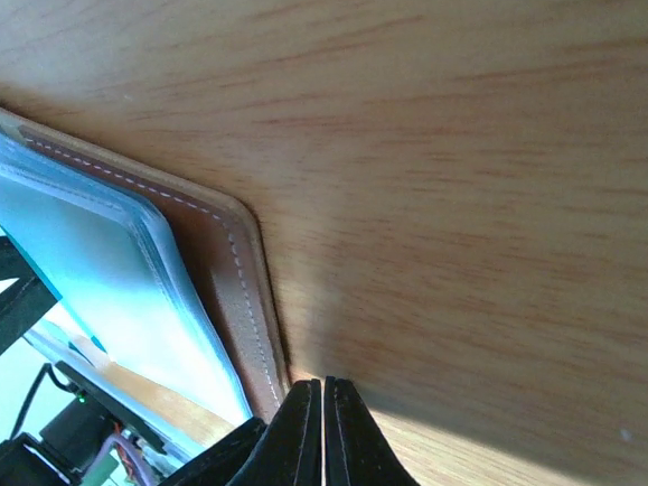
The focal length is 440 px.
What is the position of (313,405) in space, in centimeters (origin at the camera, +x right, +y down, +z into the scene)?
(-0.2, 3.1, 8.3)

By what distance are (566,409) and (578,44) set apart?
1.84 inches

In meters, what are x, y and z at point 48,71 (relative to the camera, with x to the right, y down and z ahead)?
(-0.049, -0.031, 0.077)

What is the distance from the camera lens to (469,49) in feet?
0.12

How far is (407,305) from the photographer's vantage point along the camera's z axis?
0.204 feet

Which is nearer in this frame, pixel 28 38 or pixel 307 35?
pixel 307 35

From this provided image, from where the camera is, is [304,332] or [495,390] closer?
[495,390]

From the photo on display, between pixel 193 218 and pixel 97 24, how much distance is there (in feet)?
0.10

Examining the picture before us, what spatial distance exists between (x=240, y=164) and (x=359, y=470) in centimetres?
4.5

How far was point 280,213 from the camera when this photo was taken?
0.215ft

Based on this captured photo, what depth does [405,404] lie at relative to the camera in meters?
0.08

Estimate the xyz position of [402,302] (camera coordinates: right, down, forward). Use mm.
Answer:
(11, 9, 63)

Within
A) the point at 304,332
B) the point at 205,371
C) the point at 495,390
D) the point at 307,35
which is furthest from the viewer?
the point at 205,371

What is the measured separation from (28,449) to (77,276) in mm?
444

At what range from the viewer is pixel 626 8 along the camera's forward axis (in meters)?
0.03

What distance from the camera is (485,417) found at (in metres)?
0.07

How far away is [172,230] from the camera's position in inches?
3.12

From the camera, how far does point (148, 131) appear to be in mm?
72

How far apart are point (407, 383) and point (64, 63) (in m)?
0.08

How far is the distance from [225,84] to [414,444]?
81 millimetres

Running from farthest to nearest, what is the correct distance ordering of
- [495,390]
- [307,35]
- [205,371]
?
[205,371] → [495,390] → [307,35]

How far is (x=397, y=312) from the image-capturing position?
0.07 m

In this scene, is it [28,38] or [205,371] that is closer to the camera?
[28,38]
